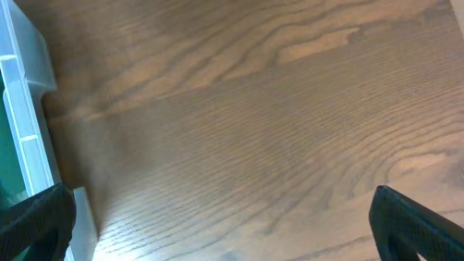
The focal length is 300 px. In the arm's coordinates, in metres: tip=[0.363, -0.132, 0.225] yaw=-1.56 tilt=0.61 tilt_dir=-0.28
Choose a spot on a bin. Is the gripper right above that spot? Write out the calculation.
Bin: at (17, 109)
Going straight down, the gripper lands at: (179, 162)
Gap right in the image ~ -0.105 m
Gap up in the image ~ 0.039 m
Image right, in the arm's axes = (cos(yaw), sin(yaw)) = (cos(-1.56), sin(-1.56)) = (0.011, -1.000)
Image up, in the arm's axes = (-sin(yaw), cos(yaw)) = (1.000, 0.011)
Move = gap right * image right + gap up * image up = -0.105 * (0.011, -1.000) + 0.039 * (1.000, 0.011) = (0.038, 0.105) m
Goal = tip + move = (0.363, -0.132) + (0.038, 0.105) = (0.401, -0.027) m
Distance to move = sqrt(0.038**2 + 0.105**2) = 0.112 m
Lined up (within 0.02 m)? 0.112 >= 0.02, so no
